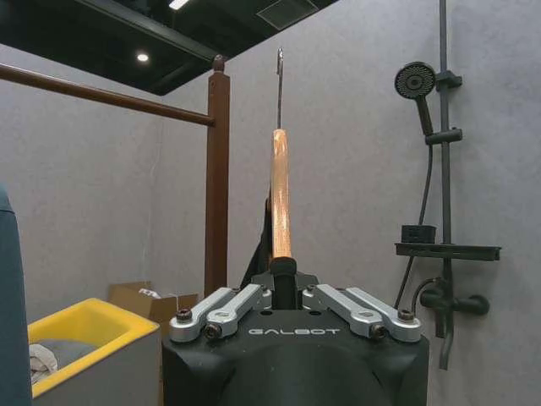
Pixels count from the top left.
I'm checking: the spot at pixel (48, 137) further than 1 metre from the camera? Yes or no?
yes
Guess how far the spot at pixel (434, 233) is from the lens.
1.06 metres
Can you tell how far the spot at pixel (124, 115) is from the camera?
2.31 metres
